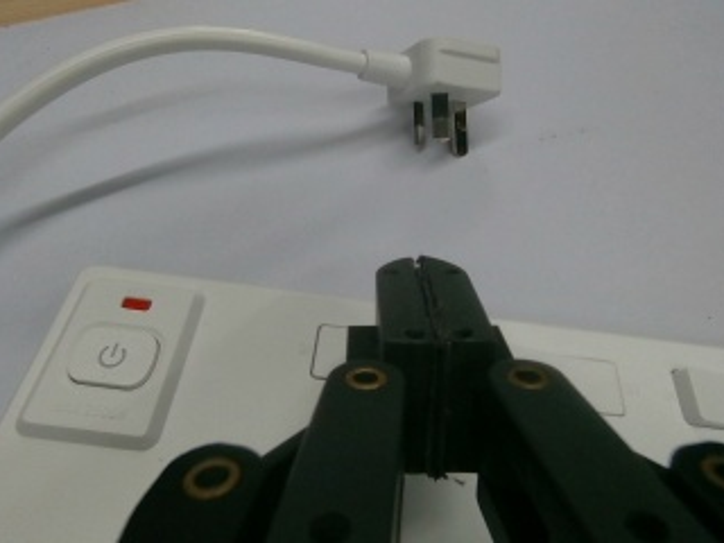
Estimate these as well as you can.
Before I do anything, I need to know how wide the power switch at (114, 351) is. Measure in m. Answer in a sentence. The estimated width of the power switch at (114, 351) is 0.018 m.
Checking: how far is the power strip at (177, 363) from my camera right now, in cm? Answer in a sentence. The distance from the camera to the power strip at (177, 363) is 11.0 cm.
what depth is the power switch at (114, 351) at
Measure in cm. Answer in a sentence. The depth of the power switch at (114, 351) is 10.9 cm.
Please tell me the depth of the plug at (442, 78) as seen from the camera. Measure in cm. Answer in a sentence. Relative to the camera, the plug at (442, 78) sits at a depth of 17.0 cm.
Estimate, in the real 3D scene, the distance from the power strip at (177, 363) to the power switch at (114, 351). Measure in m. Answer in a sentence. The estimated distance from the power switch at (114, 351) to the power strip at (177, 363) is 0.014 m.
